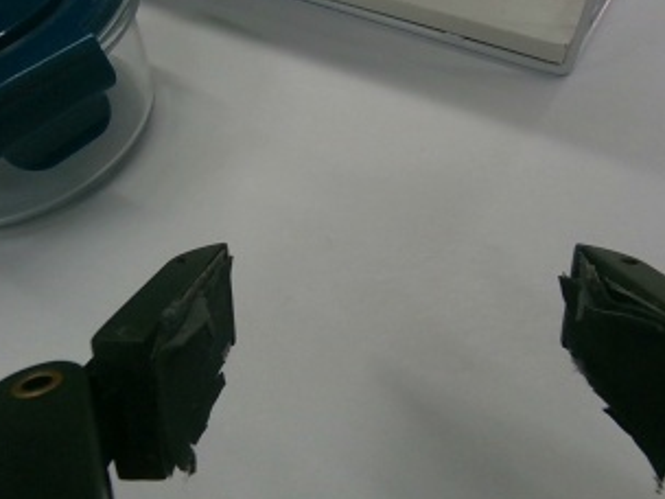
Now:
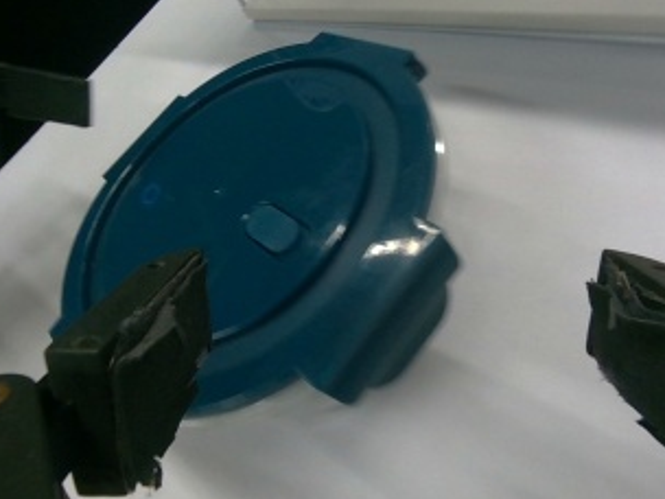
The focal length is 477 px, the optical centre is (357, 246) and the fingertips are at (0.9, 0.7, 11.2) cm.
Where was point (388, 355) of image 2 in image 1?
[31, 134]
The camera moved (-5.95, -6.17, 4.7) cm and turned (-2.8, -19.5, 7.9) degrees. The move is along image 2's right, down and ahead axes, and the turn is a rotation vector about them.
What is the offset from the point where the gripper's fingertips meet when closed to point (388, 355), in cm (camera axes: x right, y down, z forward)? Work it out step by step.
In image 1: (31, 134)
Lens distortion: small
With the camera's turn undone = (31, 134) rotated by (2.8, 19.5, -7.9) degrees = (217, 157)
Parallax in y = 157 - 355 = -198 px
Pixels from centre = 157 - 246 = -89 px
Depth = (focal length * move down - pixels from centre * move ahead) / parallax = (477 * (-6.17) - (-89) * 4.7) / (-198) = (-2943.09 - (-418.3)) / (-198) = -2524.79 / (-198) = 12.8 cm
Right of the camera = (x - centre x) * depth / focal length = (388 - 357) * 12.8 / 477 = 0.8 cm
Down from the camera = (y - centre y) * depth / focal length = (355 - 246) * 12.8 / 477 = 2.9 cm
From the fingertips = (right, down, depth) - fingertips = (0.8, 2.9, 12.8) - (0.9, 0.7, 11.2) = (-0.1, 2.2, 1.6) cm
Between the fingers? no
